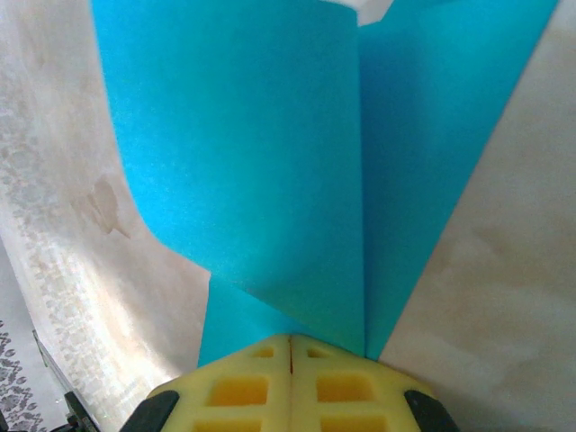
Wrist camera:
- What depth would a depth sensor at the camera report for the surface at column 69, row 67?
- 5.7 inches.
- Give the depth of the surface at column 35, row 399 relative to the camera.
- 26.0 inches.
- Depth of the surface at column 248, row 310 from the viewer?
- 3.9 inches.
- Find the depth of the surface at column 453, row 386.
- 2.5 inches.
- Give the depth of the surface at column 98, row 324 relative to the camera.
- 9.9 inches.
- Which is farther from the spot the photo was taken from, the surface at column 533, row 108 or the surface at column 115, row 309?
- The surface at column 115, row 309.
